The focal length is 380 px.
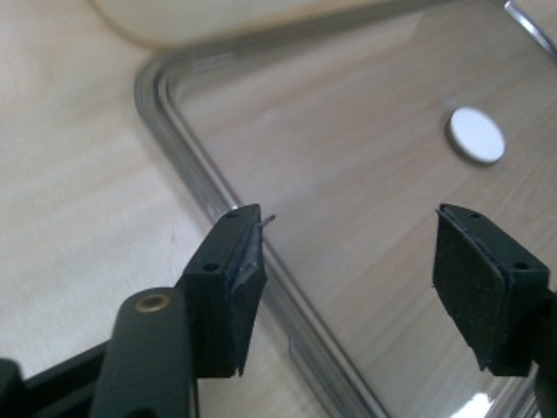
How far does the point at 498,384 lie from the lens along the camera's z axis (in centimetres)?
15.1

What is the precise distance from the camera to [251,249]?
8.9 centimetres

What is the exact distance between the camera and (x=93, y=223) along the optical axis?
0.450 feet

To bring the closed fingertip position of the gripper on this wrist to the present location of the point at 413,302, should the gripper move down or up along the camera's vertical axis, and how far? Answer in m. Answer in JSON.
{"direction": "down", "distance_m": 0.032}

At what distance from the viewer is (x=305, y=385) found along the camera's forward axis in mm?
132

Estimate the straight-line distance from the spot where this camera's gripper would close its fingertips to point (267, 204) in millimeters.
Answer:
52

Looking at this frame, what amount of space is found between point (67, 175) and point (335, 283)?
107 mm

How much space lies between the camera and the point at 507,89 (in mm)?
240

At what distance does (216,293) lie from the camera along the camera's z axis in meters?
0.07

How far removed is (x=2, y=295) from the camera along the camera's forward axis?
122 mm

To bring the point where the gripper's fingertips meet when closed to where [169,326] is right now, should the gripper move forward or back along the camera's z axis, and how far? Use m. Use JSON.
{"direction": "back", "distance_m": 0.050}

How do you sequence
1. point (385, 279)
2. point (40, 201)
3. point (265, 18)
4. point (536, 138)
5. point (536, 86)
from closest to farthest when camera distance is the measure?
point (40, 201) → point (385, 279) → point (265, 18) → point (536, 138) → point (536, 86)

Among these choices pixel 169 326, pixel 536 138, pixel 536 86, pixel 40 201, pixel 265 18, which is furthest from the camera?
pixel 536 86

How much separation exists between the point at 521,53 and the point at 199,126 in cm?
25.1

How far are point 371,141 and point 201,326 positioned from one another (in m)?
0.14

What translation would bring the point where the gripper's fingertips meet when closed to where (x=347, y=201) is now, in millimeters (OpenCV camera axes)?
(11, -11, 56)

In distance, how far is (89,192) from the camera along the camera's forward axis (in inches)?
5.55

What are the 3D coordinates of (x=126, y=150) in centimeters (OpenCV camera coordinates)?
(-5.8, -2.2, 15.1)

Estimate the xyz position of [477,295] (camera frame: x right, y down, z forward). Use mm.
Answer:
(41, 18, 74)

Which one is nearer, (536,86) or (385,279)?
(385,279)

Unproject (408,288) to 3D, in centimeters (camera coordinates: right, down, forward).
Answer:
(5.6, 3.4, 15.8)

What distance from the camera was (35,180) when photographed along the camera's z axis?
0.14 m

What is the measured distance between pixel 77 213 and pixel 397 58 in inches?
7.40

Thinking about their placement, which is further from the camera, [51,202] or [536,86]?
[536,86]

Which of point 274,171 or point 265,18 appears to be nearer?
point 274,171

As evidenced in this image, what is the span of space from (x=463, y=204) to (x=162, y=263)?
5.74 inches

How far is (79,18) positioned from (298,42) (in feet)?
0.34
